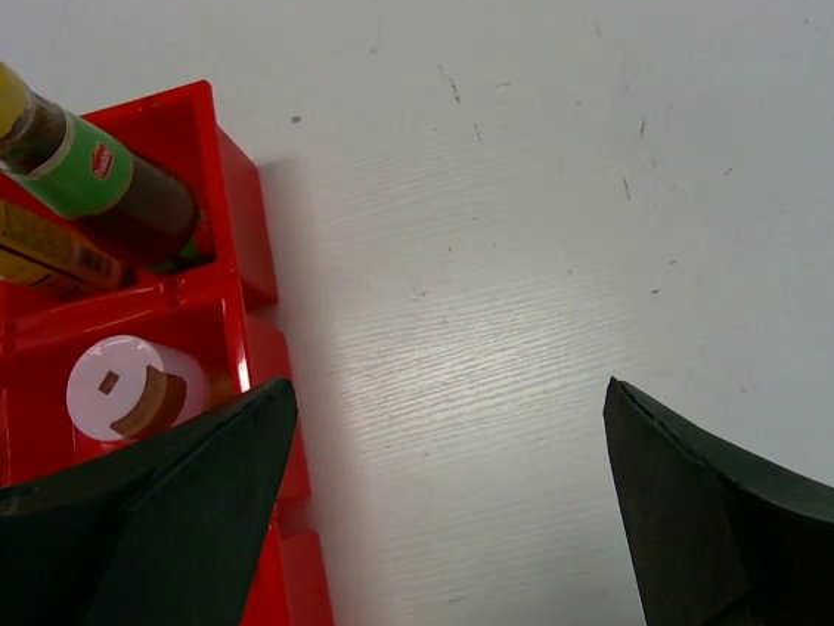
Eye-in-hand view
Prompt: What is the fingertip distance to the red tray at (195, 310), in cm? Leave out the unit.
Response: 19.7

